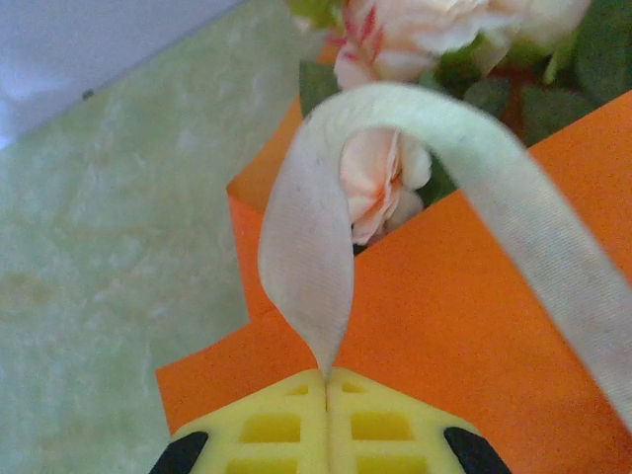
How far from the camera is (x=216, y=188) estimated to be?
0.27 meters

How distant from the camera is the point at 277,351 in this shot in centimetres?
19.8

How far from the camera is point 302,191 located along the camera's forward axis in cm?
9.3

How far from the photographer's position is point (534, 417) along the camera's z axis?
0.429 ft

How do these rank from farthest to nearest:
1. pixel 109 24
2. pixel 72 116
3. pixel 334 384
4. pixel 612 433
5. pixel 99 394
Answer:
pixel 72 116, pixel 99 394, pixel 109 24, pixel 612 433, pixel 334 384

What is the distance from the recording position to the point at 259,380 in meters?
0.20

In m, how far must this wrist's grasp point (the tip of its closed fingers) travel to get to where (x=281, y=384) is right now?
0.02

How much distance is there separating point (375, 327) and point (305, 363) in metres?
0.05

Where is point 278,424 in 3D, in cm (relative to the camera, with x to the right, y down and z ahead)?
(-0.7, 3.5, 7.2)

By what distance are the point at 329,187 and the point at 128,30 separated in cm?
28.3

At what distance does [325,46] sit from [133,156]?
7.19 inches

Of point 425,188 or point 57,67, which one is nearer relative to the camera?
point 425,188

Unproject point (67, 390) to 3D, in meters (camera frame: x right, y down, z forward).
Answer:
(-0.217, 0.132, 0.329)

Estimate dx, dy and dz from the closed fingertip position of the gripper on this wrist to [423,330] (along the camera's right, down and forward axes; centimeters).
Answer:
(4.0, 0.0, 6.0)

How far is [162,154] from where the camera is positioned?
0.30 metres

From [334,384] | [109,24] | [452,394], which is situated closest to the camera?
[334,384]

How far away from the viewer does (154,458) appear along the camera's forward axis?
0.28 metres

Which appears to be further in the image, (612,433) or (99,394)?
(99,394)

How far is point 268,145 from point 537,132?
0.504 ft

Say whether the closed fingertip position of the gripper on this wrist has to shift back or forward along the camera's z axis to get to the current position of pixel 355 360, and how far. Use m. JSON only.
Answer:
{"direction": "forward", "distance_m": 0.075}

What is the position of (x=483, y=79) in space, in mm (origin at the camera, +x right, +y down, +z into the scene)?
(70, -67, 162)

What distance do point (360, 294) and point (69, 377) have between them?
0.989ft

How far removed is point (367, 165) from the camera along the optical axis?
15.1 cm

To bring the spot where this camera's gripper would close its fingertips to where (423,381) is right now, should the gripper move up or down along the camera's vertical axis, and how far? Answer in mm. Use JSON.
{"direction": "down", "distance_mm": 21}

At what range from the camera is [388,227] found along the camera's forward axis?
0.16m

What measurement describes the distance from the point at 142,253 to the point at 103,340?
0.273 feet

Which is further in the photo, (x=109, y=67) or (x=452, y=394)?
(x=109, y=67)
